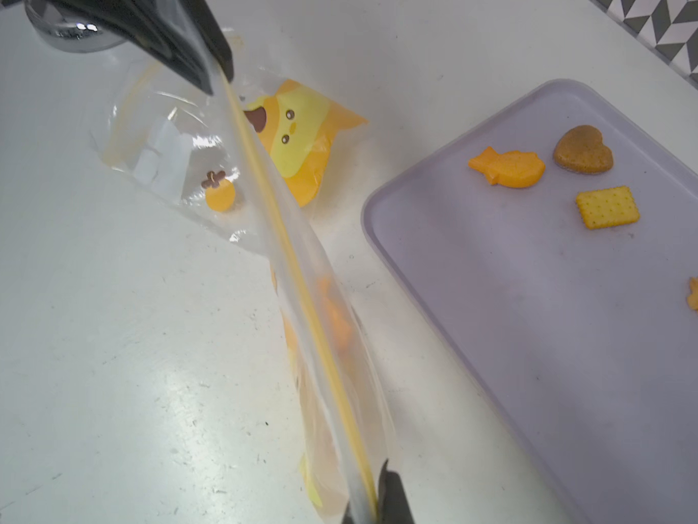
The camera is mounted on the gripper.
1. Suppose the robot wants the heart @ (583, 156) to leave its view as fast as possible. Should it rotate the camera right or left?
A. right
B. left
B
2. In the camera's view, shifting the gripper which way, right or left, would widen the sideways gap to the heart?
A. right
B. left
B
